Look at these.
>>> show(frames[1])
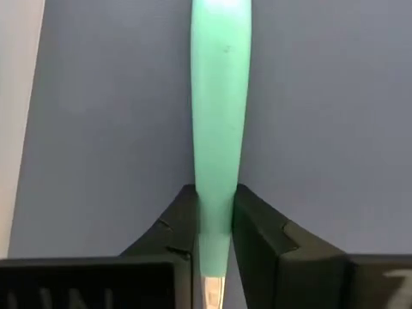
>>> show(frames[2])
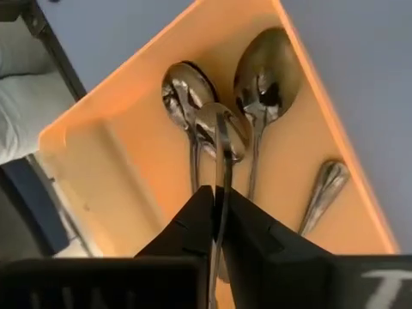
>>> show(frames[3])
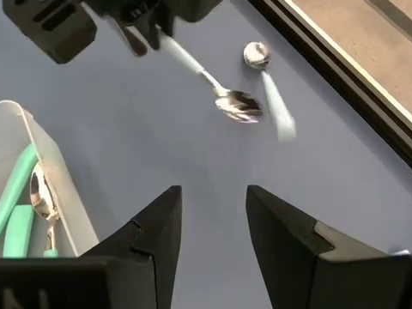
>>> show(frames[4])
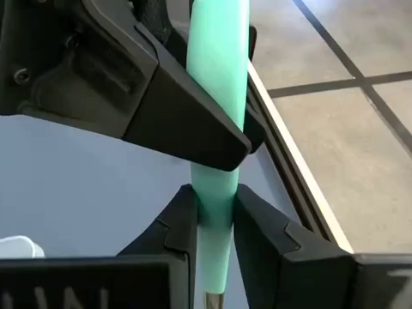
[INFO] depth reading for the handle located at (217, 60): 87 mm.
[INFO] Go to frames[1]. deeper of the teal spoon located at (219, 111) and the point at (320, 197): The point at (320, 197).
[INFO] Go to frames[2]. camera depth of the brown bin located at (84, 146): 211 mm.
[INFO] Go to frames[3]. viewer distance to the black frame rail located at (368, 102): 278 mm.
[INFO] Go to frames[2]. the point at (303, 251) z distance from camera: 62 mm.
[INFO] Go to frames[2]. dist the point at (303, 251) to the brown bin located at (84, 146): 190 mm.
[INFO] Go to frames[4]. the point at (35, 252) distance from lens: 245 mm.
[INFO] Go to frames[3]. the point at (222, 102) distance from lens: 202 mm.
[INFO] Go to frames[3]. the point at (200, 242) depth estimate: 253 mm.
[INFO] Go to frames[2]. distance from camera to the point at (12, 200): 914 mm.
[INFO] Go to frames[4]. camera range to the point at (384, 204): 1284 mm.
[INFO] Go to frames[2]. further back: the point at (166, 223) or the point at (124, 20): The point at (166, 223).
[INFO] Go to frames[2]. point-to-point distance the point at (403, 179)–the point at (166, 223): 182 mm.
